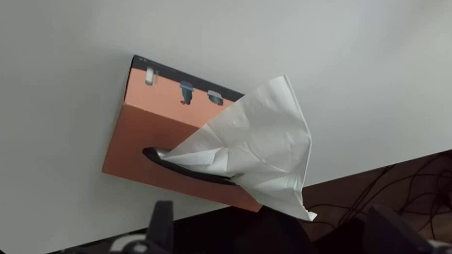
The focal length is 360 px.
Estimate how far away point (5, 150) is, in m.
0.59
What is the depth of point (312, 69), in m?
0.51
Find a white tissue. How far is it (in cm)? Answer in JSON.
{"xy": [267, 145], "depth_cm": 39.5}
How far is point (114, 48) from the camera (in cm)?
47.9
